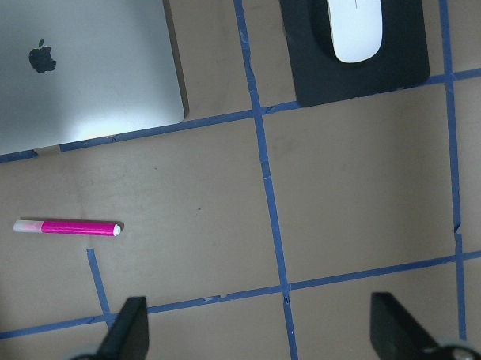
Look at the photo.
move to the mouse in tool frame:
right: 12.7cm; up: 21.4cm; forward: 27.4cm
